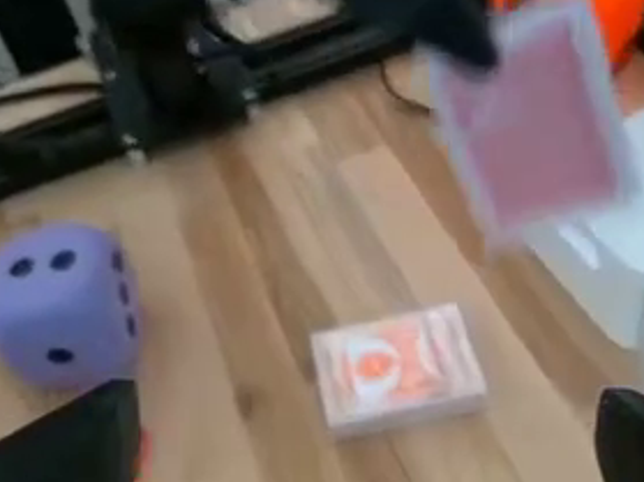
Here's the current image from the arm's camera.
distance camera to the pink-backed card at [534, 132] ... 29.2 centimeters
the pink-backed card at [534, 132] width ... 6.4 centimeters
